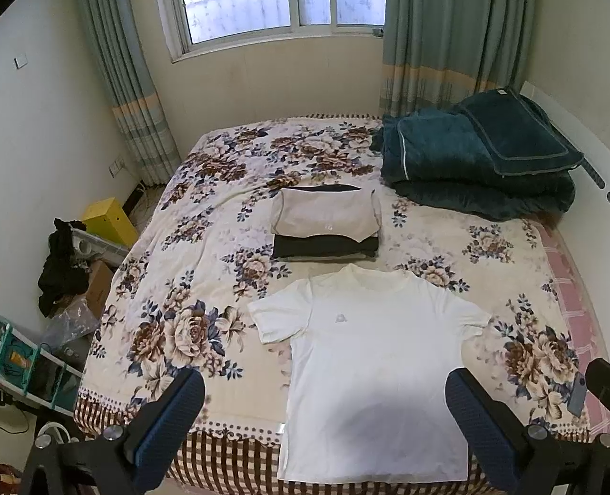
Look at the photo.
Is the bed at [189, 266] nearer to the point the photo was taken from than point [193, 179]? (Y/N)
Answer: Y
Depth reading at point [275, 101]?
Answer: 164.6 cm
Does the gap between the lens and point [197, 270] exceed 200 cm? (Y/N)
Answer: N
